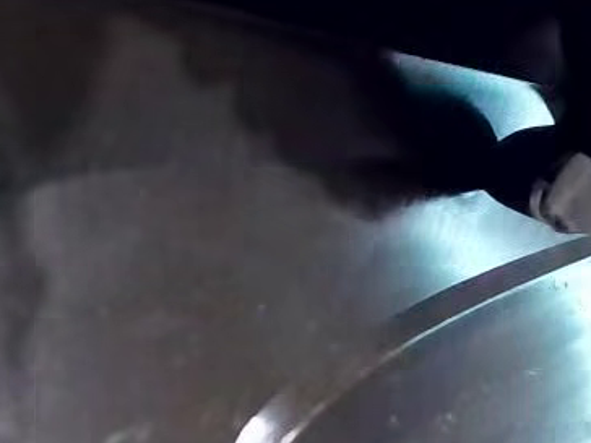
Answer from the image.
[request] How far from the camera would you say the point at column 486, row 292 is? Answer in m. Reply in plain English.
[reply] The camera sees the point at column 486, row 292 at a depth of 0.105 m.
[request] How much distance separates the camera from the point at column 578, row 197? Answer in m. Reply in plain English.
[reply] The camera is separated from the point at column 578, row 197 by 0.082 m.
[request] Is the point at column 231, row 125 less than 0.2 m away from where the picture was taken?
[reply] Yes.
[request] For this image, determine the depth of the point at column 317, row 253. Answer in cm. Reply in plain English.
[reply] From the lens, the point at column 317, row 253 is about 8.2 cm away.
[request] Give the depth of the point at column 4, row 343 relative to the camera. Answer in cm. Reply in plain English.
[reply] In camera coordinates, the point at column 4, row 343 has a depth of 5.9 cm.
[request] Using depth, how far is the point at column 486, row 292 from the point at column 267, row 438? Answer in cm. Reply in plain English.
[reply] A string stretched from the point at column 486, row 292 to the point at column 267, row 438 would measure 5.7 cm.
